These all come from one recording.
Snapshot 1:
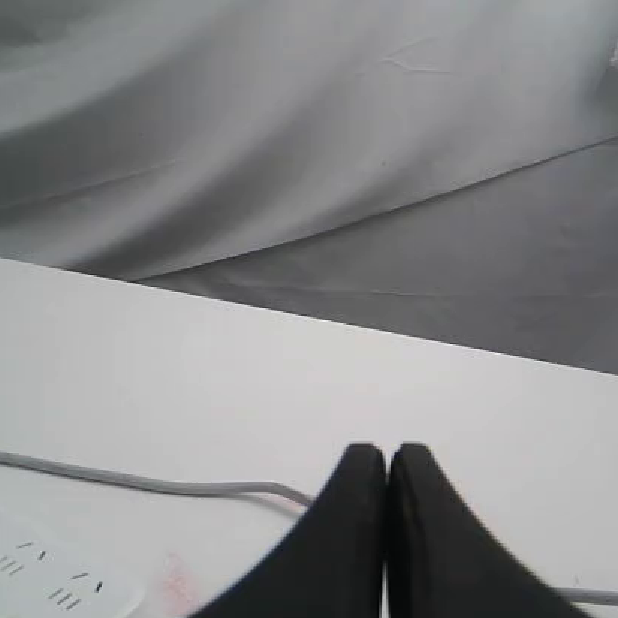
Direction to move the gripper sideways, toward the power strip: left.
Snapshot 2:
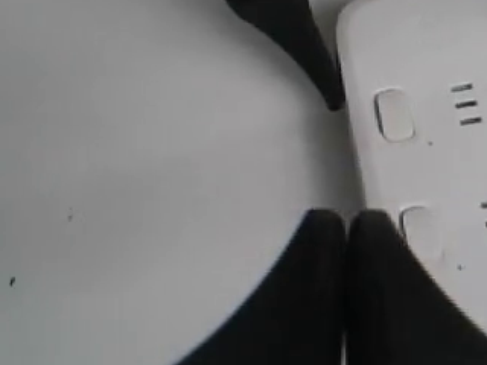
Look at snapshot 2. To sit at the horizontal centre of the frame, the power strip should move left.
